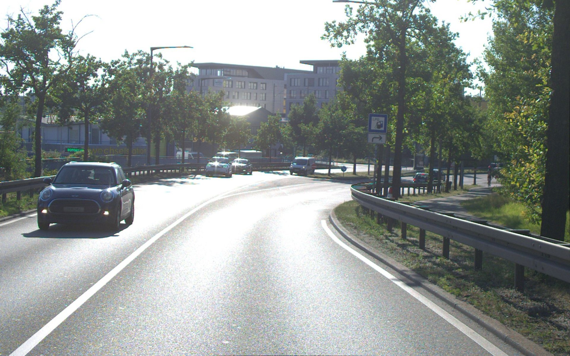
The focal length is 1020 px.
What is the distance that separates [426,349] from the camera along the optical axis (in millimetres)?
8397

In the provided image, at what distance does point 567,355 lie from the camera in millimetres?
7850

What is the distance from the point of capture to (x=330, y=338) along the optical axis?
877 centimetres

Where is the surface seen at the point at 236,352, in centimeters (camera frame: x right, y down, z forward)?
(-37, 141, 812)

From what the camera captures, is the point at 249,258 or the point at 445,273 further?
the point at 249,258

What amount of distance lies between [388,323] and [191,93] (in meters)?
64.2

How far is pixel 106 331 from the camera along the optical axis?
906cm

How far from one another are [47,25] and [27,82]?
7.77ft

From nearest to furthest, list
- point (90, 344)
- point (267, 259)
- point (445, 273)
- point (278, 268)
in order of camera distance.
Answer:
point (90, 344) < point (445, 273) < point (278, 268) < point (267, 259)

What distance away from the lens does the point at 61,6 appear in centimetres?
3622

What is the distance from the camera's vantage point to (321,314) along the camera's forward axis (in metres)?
10.2

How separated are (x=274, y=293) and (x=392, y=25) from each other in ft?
42.9

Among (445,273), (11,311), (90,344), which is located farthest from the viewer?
(445,273)

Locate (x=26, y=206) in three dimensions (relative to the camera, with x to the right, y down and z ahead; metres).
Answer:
(-6.61, 0.84, 26.20)

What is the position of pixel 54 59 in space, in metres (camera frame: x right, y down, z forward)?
(-8.07, -4.03, 35.95)

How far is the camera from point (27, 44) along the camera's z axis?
3364 cm

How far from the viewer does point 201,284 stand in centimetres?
1264

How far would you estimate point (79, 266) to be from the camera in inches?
567

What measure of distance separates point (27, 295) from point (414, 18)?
14.8 metres

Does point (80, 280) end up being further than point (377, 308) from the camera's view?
Yes

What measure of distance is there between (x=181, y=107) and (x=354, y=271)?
58.6 meters

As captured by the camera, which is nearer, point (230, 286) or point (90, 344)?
point (90, 344)

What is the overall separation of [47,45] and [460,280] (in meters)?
24.8
